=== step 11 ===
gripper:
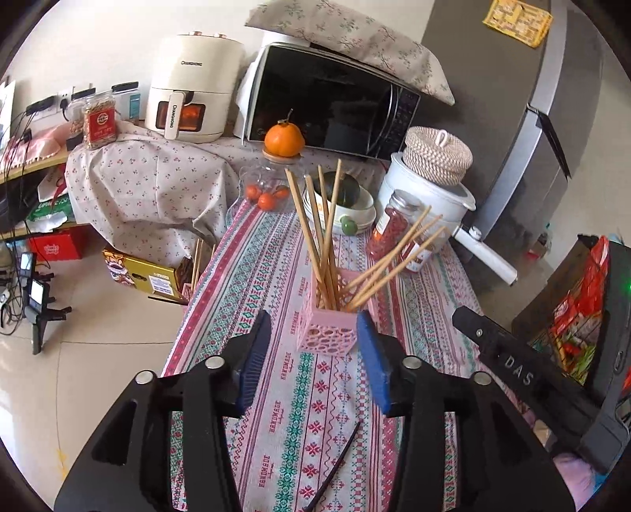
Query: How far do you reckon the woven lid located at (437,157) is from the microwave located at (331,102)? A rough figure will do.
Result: 300 mm
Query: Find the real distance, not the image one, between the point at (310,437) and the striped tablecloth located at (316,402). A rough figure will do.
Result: 50 mm
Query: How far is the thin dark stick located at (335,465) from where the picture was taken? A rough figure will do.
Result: 203 mm
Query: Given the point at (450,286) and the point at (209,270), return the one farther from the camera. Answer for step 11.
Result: The point at (450,286)
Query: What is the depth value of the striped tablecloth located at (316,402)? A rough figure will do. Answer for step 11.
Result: 269 mm
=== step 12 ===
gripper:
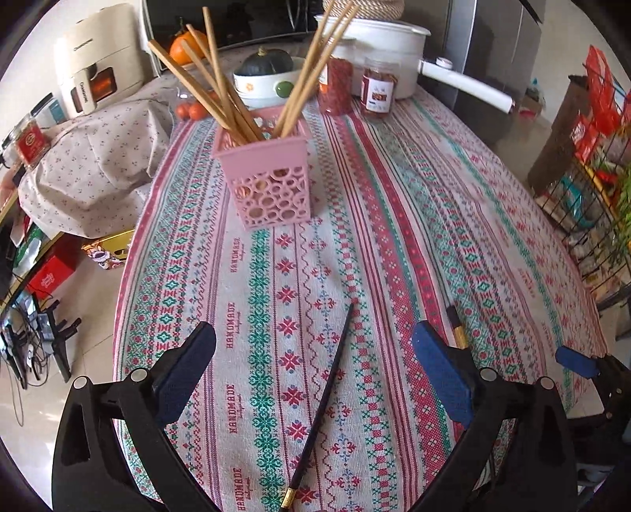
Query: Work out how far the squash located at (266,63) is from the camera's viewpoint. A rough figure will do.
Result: 338 mm
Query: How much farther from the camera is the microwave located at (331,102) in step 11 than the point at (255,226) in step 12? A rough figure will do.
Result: 284 mm
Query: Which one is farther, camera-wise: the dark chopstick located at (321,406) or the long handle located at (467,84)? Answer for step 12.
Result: The long handle
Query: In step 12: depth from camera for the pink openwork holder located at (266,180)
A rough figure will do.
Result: 200 mm
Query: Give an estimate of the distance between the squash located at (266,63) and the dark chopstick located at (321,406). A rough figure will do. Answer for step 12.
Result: 512 mm
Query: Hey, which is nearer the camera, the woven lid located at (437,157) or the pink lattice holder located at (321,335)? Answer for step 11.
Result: The pink lattice holder
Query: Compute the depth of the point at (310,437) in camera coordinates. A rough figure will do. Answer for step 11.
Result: 230 mm
